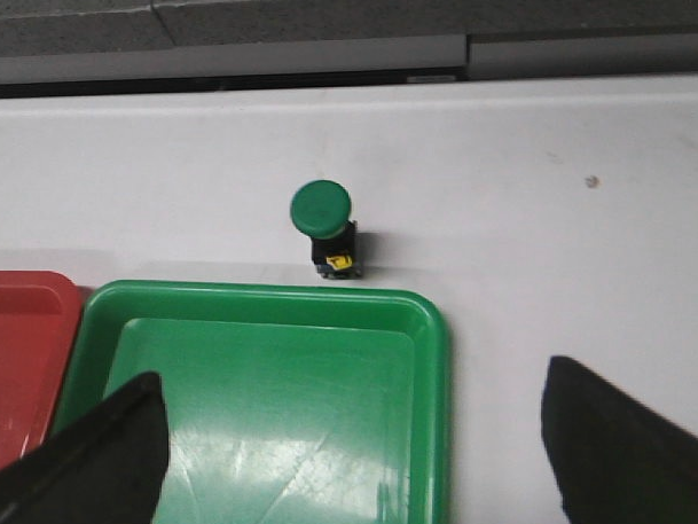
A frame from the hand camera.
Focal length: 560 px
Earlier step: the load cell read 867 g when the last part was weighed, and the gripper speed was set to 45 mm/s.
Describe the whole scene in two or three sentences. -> A green tray and part of a red one sit side by side on a white surface, and the green one looks empty. Just beyond them stands a small black object with a round green top and a yellow mark. Two blurry dark shapes, likely gripper fingers, show at the lower left and right.
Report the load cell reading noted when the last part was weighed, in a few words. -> It read 867 g.
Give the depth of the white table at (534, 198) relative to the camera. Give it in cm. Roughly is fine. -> 41 centimetres
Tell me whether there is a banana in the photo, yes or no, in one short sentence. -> No, there is no banana in the photo.
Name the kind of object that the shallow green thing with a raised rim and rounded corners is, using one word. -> Tray
